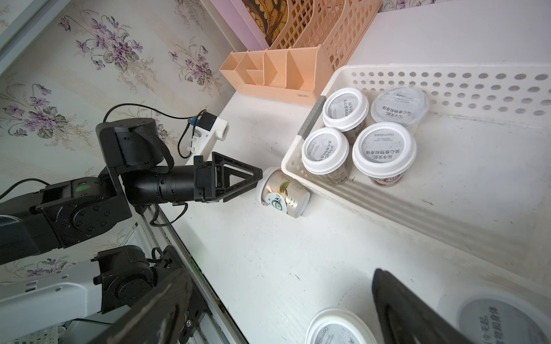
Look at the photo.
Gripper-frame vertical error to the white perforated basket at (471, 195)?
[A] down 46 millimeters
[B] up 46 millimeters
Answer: A
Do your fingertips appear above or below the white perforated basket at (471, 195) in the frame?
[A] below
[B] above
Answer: A
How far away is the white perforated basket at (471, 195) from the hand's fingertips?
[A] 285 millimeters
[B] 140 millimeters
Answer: A
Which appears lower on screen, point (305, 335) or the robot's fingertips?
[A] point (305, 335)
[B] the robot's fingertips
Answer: A
